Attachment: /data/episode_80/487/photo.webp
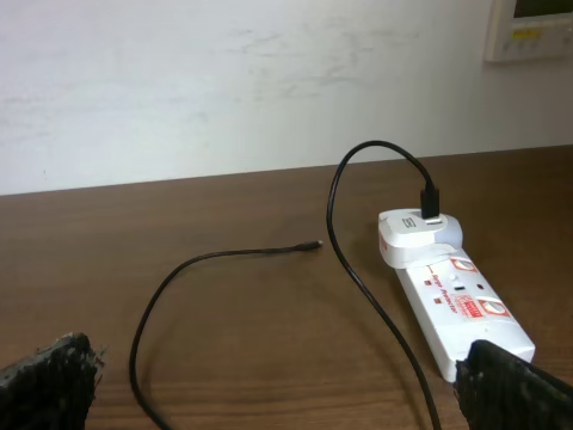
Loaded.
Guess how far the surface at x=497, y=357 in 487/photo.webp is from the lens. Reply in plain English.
In camera coordinates, the surface at x=497, y=357 in 487/photo.webp has a depth of 82 mm.
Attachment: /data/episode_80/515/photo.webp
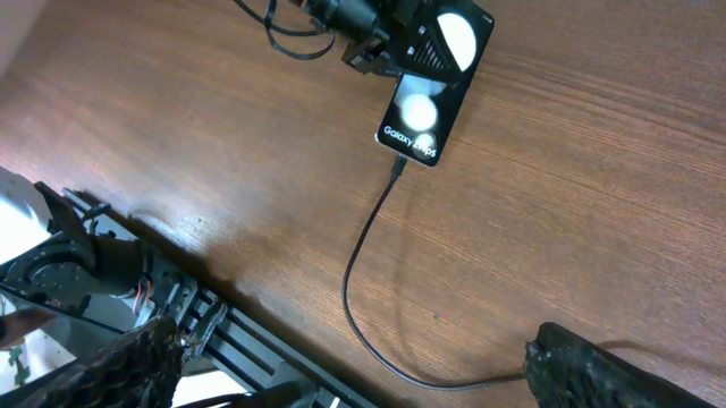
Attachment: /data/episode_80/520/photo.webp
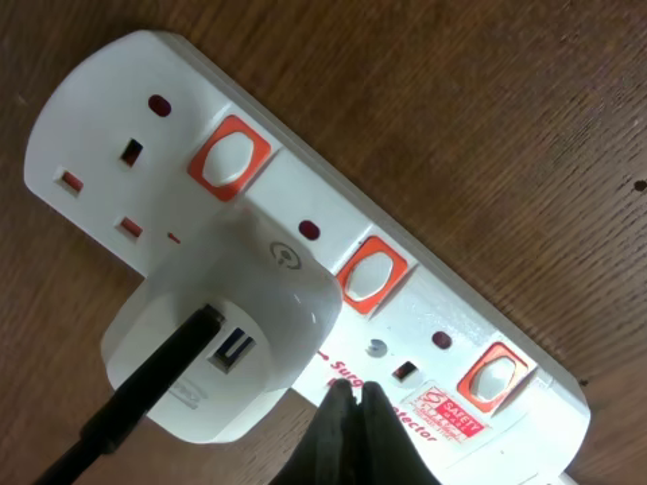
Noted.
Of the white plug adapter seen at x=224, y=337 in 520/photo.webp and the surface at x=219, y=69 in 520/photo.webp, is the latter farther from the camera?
yes
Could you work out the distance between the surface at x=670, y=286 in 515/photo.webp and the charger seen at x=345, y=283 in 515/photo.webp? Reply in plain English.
The real-world distance between the surface at x=670, y=286 in 515/photo.webp and the charger seen at x=345, y=283 in 515/photo.webp is approximately 273 mm.
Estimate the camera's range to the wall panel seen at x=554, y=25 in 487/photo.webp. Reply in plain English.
Measured from the camera, the wall panel seen at x=554, y=25 in 487/photo.webp is 537 mm away.
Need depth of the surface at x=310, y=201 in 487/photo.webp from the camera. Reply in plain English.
The surface at x=310, y=201 in 487/photo.webp lies at roughly 534 mm from the camera.
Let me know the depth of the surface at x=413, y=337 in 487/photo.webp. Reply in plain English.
The camera depth at the surface at x=413, y=337 in 487/photo.webp is 318 mm.
